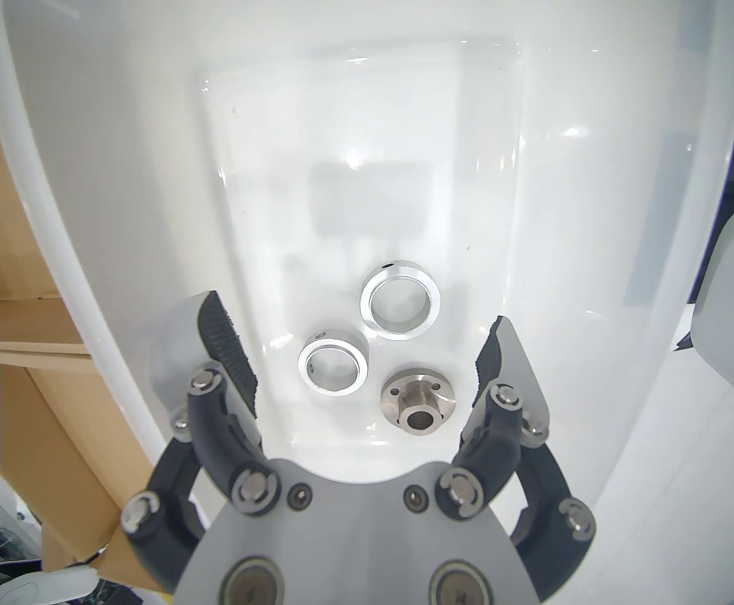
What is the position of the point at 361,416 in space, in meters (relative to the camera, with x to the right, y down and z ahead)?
(0.003, 0.091, 0.224)

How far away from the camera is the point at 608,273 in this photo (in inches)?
6.31

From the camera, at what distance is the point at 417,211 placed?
16.0cm

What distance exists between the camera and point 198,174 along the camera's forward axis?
15.8 cm

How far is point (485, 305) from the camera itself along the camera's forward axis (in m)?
0.180

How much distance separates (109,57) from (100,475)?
40.9cm

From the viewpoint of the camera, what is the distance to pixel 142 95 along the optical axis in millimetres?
143

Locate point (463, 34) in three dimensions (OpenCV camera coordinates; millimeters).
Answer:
(52, -134, 125)

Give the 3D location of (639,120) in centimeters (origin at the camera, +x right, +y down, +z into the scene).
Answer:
(14.8, -9.8, 12.8)

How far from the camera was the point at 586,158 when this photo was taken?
13.9cm

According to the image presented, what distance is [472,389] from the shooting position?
0.208 m

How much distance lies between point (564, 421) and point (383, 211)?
214mm

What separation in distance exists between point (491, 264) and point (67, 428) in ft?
1.429

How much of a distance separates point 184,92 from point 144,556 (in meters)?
0.199

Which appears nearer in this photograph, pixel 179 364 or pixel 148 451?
pixel 179 364

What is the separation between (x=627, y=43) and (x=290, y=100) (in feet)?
0.572

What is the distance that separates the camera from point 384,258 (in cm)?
17.3

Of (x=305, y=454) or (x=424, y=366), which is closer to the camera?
(x=424, y=366)

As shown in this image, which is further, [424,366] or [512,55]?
[424,366]

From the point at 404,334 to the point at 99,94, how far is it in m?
0.215

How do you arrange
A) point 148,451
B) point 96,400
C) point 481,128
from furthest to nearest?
1. point 96,400
2. point 481,128
3. point 148,451

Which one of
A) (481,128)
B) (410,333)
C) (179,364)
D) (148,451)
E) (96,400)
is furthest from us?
(96,400)

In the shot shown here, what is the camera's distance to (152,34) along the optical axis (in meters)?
0.130
